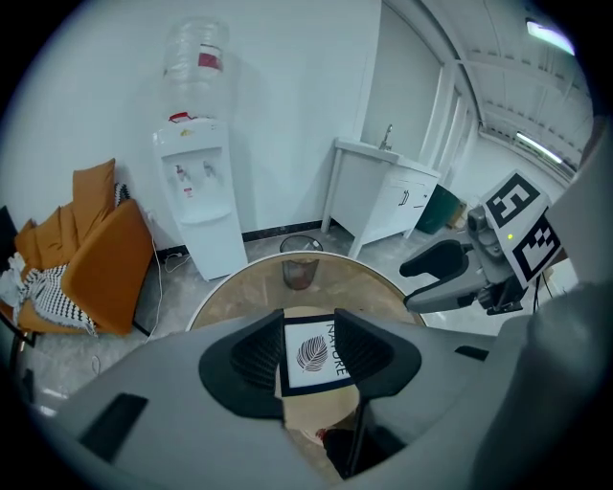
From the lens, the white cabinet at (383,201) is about 0.837 m away.
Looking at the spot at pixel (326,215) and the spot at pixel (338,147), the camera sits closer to the spot at pixel (338,147).
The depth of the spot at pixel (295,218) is 1.209 m.
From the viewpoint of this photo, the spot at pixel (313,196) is 1.153 m away.
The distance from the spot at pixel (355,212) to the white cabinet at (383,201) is 0.208 m.
